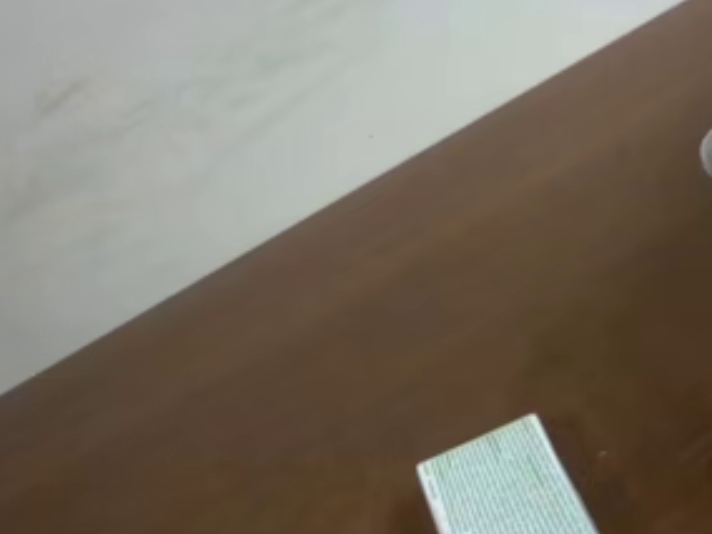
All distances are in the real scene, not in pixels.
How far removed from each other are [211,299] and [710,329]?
1.194 feet

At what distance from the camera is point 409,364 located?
425 mm

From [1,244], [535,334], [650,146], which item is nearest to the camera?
[535,334]

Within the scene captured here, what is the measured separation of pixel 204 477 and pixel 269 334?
0.118 metres

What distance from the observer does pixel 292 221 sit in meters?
0.642

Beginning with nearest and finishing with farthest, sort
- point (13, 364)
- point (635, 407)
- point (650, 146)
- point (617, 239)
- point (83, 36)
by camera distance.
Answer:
point (635, 407) → point (617, 239) → point (650, 146) → point (83, 36) → point (13, 364)

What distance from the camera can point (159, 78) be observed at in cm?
57.5

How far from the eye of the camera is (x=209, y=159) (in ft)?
1.990

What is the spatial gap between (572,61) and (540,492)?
1.470 ft

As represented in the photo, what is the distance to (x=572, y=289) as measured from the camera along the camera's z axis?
16.24 inches

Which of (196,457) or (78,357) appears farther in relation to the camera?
(78,357)

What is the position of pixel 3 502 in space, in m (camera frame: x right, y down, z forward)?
(-0.219, 0.147, 0.504)

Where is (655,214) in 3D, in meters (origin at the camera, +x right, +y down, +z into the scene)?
(0.159, -0.028, 0.433)

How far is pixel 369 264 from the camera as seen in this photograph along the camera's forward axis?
1.755 feet

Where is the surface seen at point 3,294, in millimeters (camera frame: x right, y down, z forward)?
(-264, 21, 610)

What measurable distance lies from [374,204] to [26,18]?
0.270 m

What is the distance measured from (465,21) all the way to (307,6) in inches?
4.78

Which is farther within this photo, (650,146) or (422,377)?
(650,146)

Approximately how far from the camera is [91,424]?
1.745ft

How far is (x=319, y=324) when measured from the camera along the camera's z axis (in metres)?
0.501

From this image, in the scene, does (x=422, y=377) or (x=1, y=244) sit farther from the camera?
(x=1, y=244)

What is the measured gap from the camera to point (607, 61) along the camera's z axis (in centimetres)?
62.3

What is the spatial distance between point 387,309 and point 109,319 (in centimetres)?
26.5
